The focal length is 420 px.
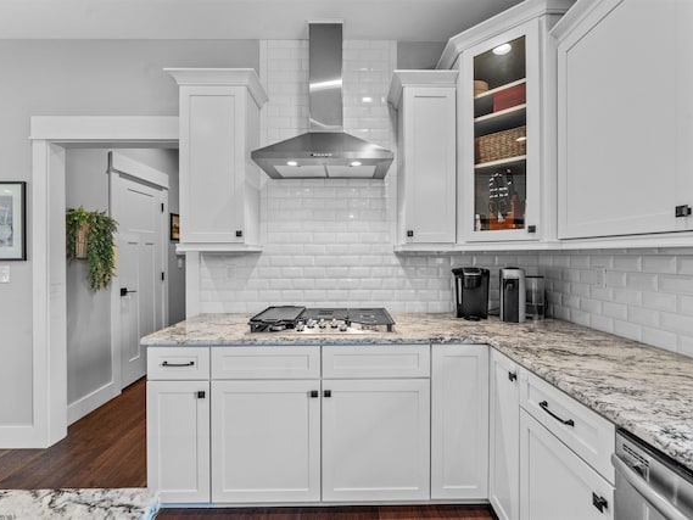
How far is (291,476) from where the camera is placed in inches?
81.3

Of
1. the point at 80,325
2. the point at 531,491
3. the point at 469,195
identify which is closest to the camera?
the point at 531,491

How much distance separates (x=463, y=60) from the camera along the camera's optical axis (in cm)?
233

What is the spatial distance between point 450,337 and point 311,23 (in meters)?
2.09

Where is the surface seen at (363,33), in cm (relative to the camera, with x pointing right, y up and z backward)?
(11, 150, -276)

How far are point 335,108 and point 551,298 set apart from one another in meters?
1.81

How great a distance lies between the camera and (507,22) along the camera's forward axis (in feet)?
6.96

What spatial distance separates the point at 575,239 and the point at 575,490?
41.1 inches

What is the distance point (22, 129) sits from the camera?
2.86m

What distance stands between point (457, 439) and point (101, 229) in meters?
2.99

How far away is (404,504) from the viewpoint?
6.94ft

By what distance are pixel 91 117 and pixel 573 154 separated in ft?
9.64

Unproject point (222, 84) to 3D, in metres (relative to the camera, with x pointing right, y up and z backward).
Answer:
(-0.72, 1.02, -2.43)

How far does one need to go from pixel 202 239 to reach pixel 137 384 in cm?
256

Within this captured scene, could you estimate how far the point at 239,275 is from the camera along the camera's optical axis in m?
2.86

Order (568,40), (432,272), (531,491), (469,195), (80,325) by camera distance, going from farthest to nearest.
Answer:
1. (80,325)
2. (432,272)
3. (469,195)
4. (568,40)
5. (531,491)

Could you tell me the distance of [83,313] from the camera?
3378 millimetres

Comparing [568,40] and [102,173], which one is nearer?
[568,40]

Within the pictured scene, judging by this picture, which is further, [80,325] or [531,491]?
[80,325]

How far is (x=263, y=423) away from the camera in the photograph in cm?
206

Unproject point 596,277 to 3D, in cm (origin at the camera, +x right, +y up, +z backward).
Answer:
(129, -9, -213)

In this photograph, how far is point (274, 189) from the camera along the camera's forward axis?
285cm
